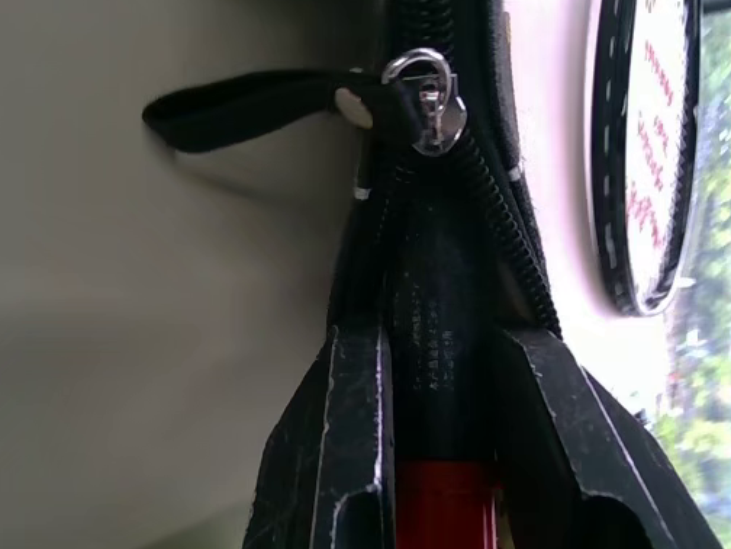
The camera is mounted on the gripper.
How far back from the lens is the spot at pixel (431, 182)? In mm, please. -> 89 mm
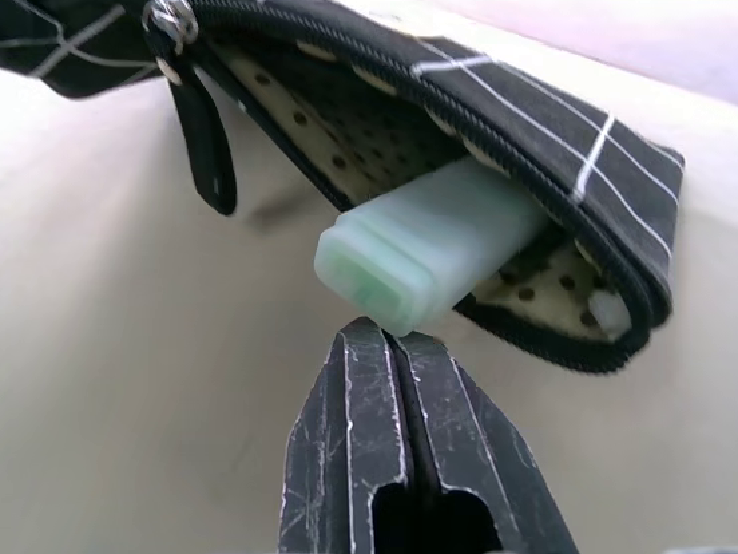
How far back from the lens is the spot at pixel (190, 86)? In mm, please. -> 132 mm
